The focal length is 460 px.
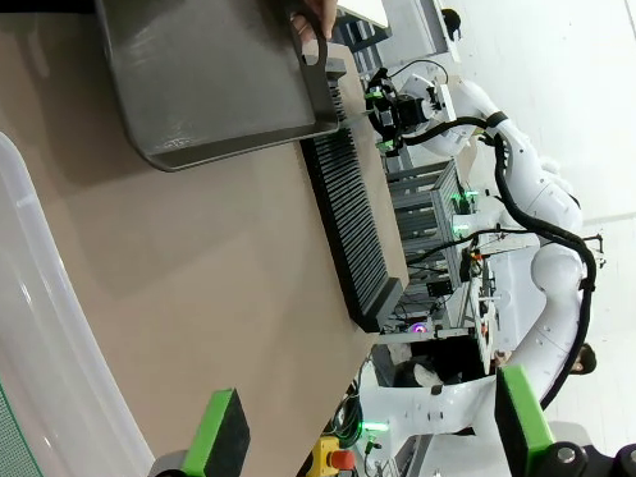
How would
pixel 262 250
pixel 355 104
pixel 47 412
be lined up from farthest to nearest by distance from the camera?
pixel 355 104 → pixel 262 250 → pixel 47 412

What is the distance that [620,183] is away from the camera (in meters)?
3.644

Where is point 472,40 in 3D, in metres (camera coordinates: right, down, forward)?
(1.371, -1.781, 3.733)

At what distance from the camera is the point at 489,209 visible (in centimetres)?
314.6

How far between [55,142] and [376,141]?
81.7 centimetres

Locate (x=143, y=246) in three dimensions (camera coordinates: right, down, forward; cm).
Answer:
(-16.3, 0.6, 41.4)

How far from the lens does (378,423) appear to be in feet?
3.315

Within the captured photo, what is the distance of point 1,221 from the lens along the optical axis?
8.66 inches

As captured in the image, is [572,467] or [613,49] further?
[613,49]

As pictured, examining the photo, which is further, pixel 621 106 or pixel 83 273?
pixel 621 106

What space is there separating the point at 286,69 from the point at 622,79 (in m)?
4.063

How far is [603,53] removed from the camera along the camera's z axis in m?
3.324

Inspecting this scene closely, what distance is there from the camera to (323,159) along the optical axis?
2.492 ft

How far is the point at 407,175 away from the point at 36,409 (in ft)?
10.279

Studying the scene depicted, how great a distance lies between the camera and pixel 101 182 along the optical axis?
37.8 centimetres

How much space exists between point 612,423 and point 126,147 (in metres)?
3.820

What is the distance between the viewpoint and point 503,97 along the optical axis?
12.562 ft

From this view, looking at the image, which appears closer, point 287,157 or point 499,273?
point 287,157

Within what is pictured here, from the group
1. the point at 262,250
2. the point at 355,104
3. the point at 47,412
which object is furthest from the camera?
the point at 355,104

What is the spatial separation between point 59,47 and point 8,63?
58 mm

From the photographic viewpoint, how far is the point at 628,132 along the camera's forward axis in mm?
3466

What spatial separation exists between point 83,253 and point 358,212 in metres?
0.576

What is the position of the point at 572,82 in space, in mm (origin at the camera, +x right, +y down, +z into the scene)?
(2246, -1406, 3530)
